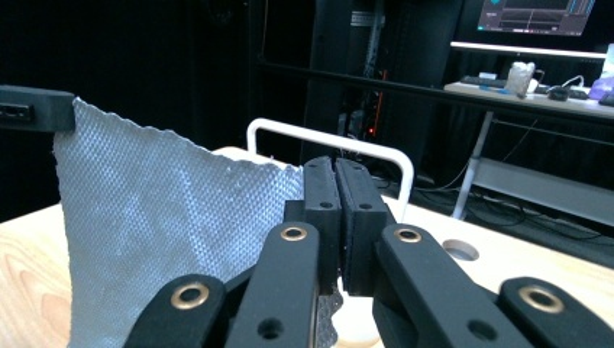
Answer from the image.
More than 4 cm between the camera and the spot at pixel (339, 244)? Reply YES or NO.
YES

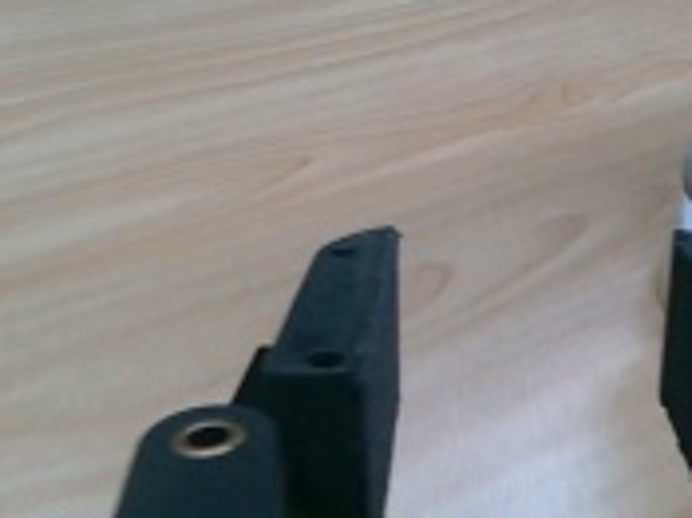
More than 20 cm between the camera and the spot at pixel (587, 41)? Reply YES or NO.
YES

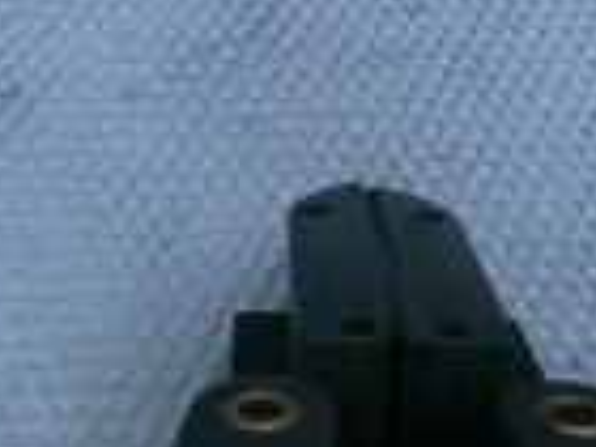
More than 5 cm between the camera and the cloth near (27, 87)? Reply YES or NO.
YES

